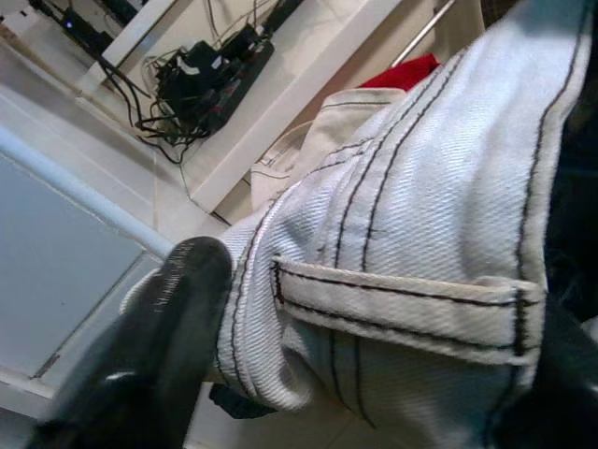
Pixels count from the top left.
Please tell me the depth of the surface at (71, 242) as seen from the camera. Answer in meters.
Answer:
The surface at (71, 242) sits about 0.240 m away.
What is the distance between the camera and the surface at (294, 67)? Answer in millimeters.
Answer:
Maybe 502 mm.
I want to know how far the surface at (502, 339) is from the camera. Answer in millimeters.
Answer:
Maybe 56 mm.
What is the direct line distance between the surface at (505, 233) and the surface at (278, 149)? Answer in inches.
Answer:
roughly 18.0 in
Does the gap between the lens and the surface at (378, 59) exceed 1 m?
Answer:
nope
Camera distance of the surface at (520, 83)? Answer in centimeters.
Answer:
Its depth is about 7.6 cm.
